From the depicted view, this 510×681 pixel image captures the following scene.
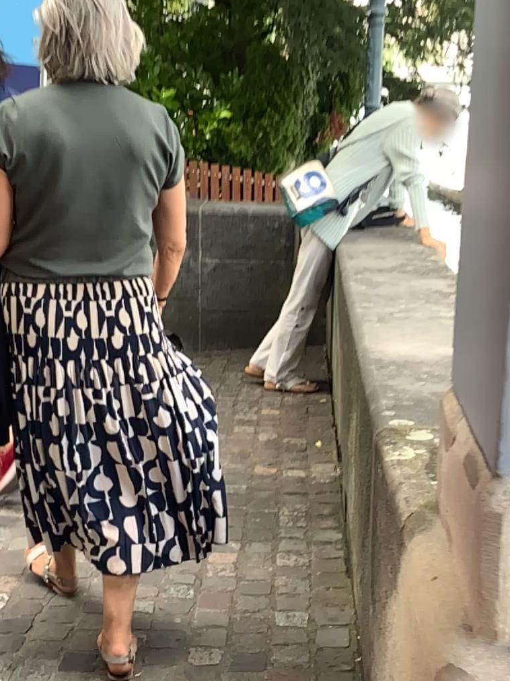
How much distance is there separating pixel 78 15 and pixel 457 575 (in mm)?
1528

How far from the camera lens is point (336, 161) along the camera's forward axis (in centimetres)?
493

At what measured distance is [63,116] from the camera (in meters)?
2.36

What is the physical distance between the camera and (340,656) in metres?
2.71

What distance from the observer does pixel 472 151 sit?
1.61 meters

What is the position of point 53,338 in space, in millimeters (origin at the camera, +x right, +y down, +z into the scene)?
(-461, -5, 2451)

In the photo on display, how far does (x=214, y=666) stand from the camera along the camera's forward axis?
267 cm

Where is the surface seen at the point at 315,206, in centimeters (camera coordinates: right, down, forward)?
(28, -61, 490)

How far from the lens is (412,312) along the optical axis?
136 inches

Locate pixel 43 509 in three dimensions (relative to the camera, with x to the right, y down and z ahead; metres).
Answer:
(-0.51, 0.41, 2.59)

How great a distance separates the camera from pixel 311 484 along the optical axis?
397 centimetres

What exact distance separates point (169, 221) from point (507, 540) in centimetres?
149

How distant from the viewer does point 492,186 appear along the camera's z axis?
1.55m

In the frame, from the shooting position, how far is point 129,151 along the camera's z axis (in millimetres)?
2451
